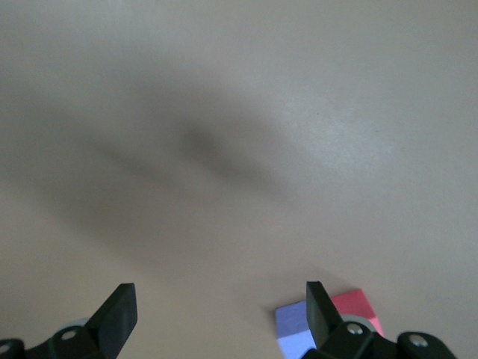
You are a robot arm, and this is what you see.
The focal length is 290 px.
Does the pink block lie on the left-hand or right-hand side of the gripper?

right

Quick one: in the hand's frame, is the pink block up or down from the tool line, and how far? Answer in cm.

11.8 cm down

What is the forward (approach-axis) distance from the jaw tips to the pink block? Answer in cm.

18.6 cm

